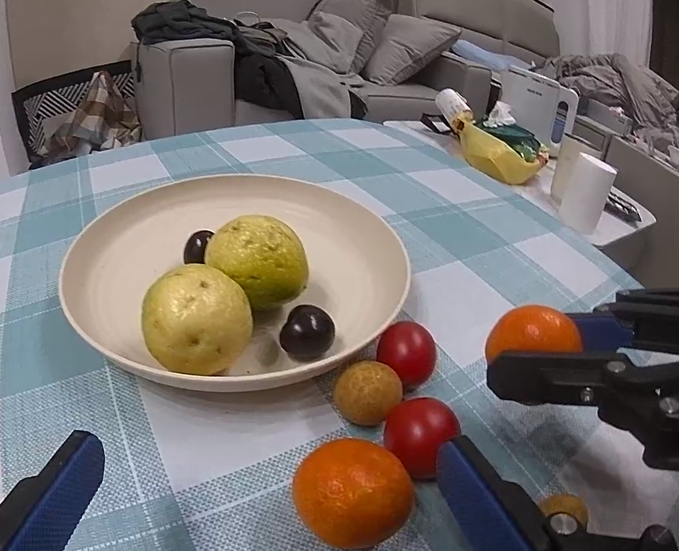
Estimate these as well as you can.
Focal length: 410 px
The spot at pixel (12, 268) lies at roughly 25.4 centimetres from the camera.
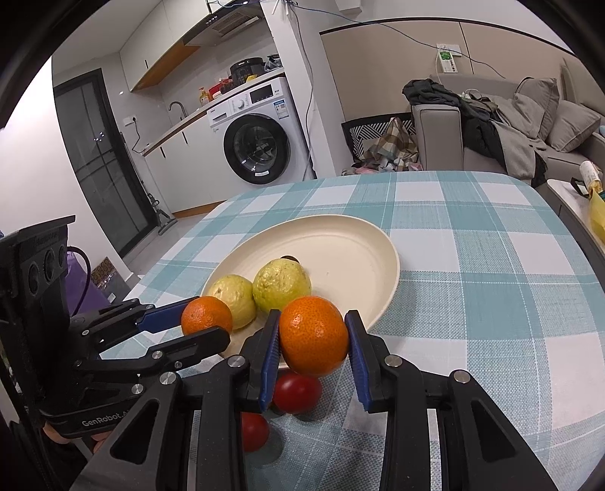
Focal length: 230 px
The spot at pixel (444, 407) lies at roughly 6.1 centimetres from the camera.
